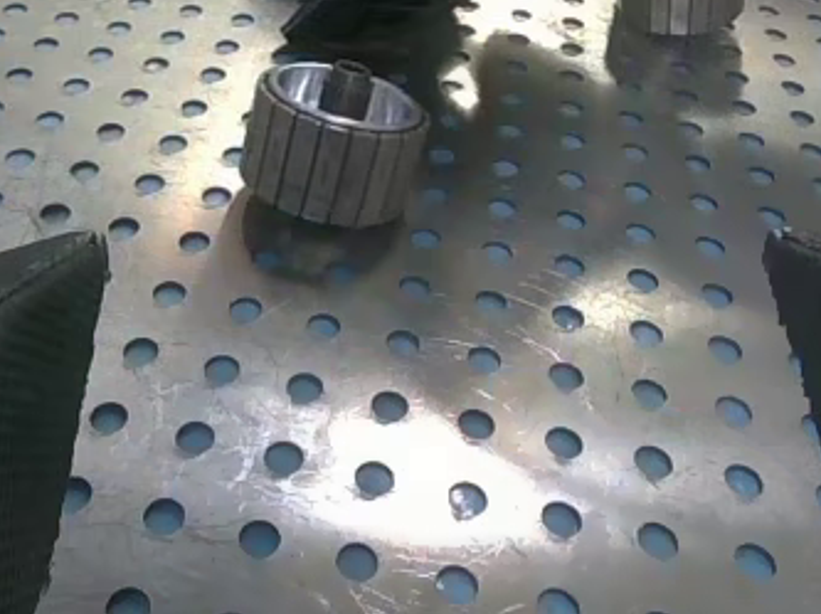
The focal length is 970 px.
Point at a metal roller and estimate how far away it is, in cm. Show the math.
Location: (334, 146)
Edges: (251, 124), (417, 161)
Size in the image = sqrt((417 - 251)^2 + (161 - 124)^2) = 170 px
Physical size ≈ 3.4 cm
Distance = focal length * physical size / size in the image = 970 * 3.4 / 170 = 19.4 cm
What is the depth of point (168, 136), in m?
0.221
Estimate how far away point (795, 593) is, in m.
0.143
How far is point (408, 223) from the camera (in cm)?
20.3
